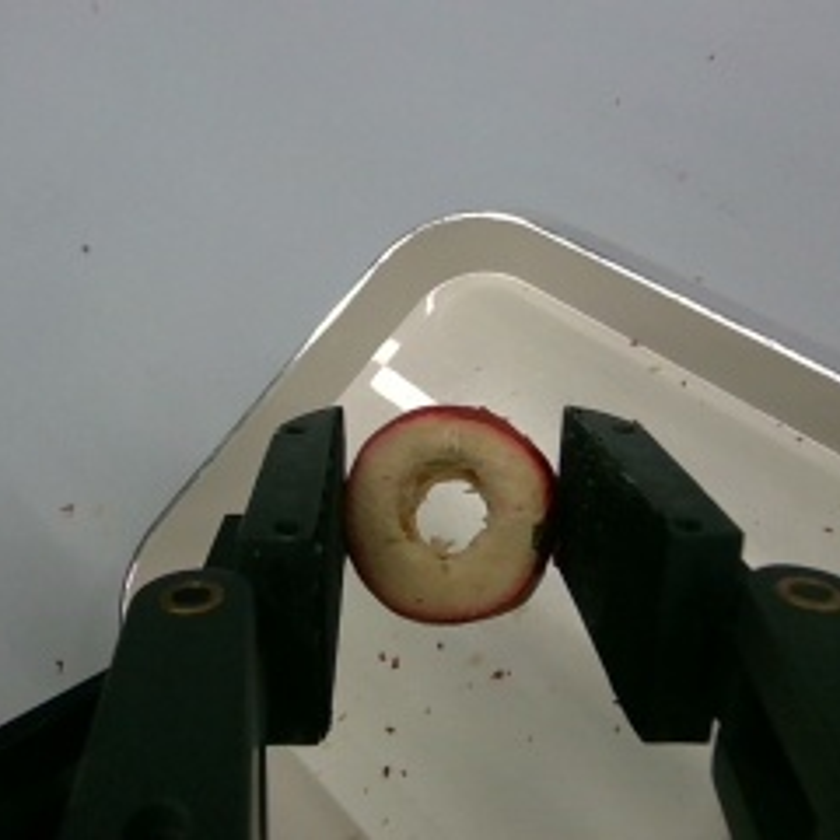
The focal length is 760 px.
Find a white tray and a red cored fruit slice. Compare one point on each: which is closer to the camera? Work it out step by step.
White tray: at (484, 747), depth ≈ 16.6 cm
Red cored fruit slice: at (442, 446), depth ≈ 8.5 cm
Compare the depths: 8.5 < 16.6
Closer to the camera: red cored fruit slice
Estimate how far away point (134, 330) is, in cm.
25.3
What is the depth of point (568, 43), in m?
0.24
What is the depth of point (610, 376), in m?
0.19
